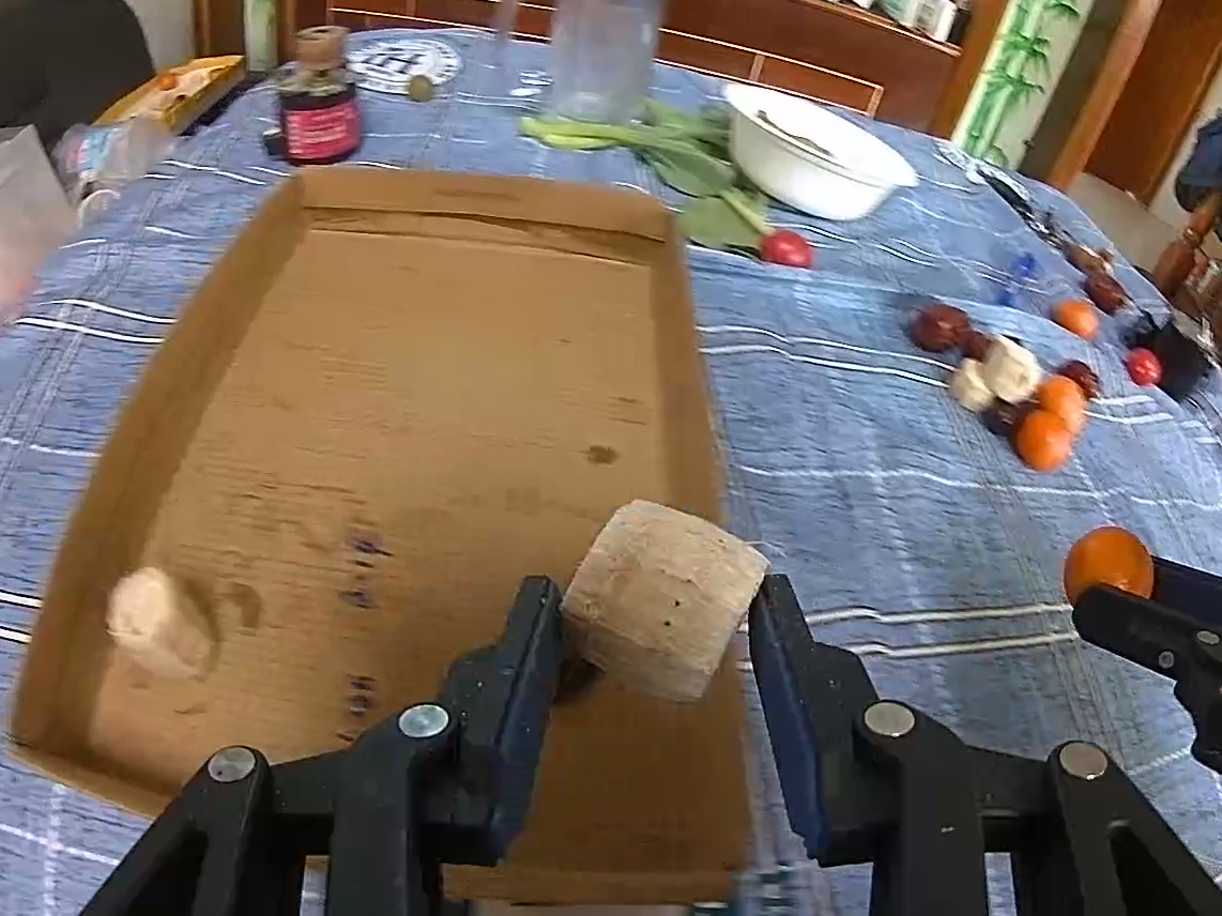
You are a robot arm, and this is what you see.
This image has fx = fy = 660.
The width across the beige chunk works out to 0.029 m.
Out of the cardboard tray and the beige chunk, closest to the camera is the beige chunk.
